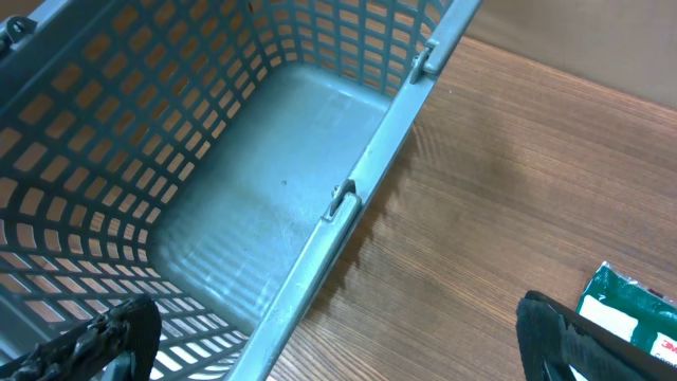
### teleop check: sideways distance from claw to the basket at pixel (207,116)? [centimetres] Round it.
17 to the left

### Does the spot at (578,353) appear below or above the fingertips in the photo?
below

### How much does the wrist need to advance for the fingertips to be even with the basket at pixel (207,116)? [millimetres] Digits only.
375

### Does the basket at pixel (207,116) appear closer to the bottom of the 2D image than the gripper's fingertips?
no

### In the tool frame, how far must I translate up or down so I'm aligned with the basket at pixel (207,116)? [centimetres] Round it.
4 down

